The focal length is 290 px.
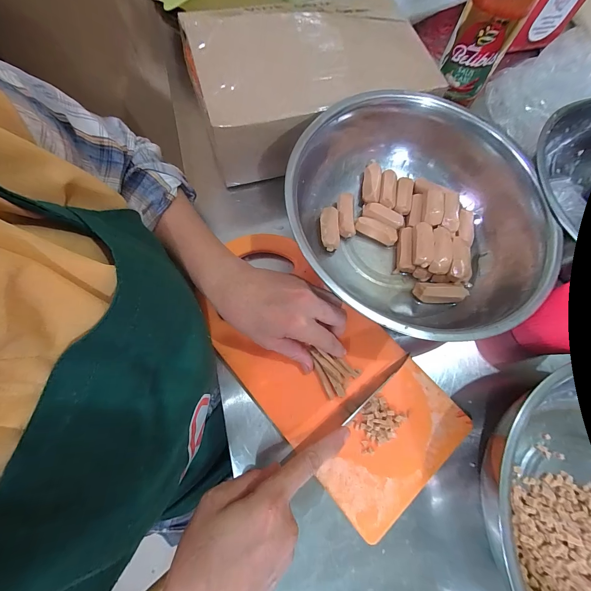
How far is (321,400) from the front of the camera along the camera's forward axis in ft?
0.907

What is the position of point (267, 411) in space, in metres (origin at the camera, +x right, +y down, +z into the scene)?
(-0.026, 0.110, 0.271)

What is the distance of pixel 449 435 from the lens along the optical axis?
26.9 cm

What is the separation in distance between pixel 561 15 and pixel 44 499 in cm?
78.5

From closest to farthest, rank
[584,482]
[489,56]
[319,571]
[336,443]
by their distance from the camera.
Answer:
[336,443]
[319,571]
[584,482]
[489,56]

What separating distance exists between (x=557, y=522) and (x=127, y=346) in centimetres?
38.3

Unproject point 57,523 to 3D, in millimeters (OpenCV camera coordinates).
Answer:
(-114, 109, 136)

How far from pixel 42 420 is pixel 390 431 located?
0.253m

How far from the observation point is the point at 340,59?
0.972 feet

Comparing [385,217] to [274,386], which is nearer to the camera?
[274,386]

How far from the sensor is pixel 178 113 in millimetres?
399

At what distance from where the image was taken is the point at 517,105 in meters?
0.404

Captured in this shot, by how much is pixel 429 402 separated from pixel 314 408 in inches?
4.39

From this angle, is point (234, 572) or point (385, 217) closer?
point (234, 572)

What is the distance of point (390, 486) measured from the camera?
0.832 ft

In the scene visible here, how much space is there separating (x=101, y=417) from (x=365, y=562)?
0.245 metres

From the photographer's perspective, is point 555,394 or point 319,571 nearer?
point 319,571

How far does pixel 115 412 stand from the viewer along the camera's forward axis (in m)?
0.172

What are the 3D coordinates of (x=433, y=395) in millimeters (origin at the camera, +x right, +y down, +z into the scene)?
(135, 98, 280)

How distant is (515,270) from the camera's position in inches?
11.29

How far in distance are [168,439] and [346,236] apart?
256mm

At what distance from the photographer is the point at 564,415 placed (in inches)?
11.21

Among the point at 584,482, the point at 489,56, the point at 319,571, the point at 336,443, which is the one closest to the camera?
the point at 336,443
